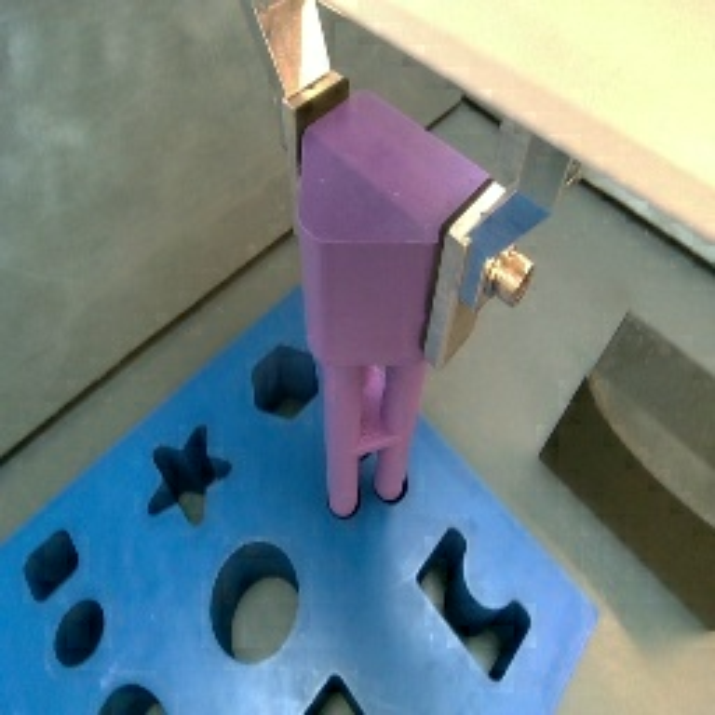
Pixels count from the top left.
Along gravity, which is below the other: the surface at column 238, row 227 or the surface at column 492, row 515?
The surface at column 238, row 227.

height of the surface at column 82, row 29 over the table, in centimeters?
13.0 cm.

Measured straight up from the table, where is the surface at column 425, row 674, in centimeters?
5.0 cm.

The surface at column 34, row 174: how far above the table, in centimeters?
9.0 cm.

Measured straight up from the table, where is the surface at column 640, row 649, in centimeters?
0.0 cm.

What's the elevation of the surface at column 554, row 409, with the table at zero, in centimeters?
0.0 cm.

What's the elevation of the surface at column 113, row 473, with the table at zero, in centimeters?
5.0 cm.

